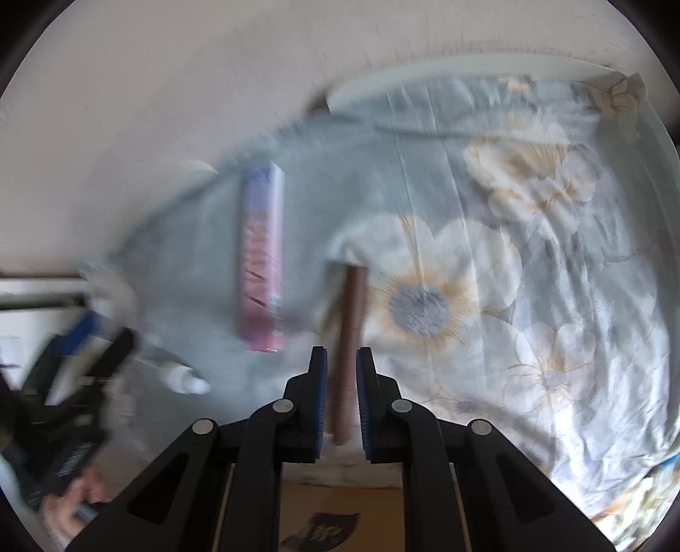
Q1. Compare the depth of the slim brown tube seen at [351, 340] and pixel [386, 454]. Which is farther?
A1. slim brown tube seen at [351, 340]

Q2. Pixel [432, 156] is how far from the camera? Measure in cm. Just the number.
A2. 13.6

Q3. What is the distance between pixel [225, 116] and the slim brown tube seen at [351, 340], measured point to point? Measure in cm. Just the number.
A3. 16.0

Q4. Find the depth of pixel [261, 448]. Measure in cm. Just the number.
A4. 5.8

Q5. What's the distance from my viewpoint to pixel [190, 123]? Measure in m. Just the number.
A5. 0.122

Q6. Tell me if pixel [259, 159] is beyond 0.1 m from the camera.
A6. Yes.

